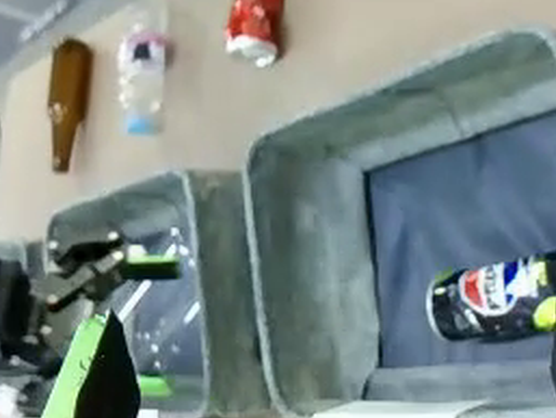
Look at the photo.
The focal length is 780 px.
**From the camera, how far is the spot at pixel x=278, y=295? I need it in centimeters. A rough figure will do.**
61 cm

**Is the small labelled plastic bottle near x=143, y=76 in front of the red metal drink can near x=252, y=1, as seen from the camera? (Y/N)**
N

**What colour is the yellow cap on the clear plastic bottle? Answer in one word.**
Blue

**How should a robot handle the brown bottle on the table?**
Grip it gently but firmly around its wide body, since it may be glass and could break if dropped.

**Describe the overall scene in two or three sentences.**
A tabletop holds grey fabric-like bins, with a dark Pepsi can over the larger one. A brown bottle, a clear plastic bottle and a crushed red can lie on the table behind the bins. Black and bright green gripper parts are visible at the lower left.

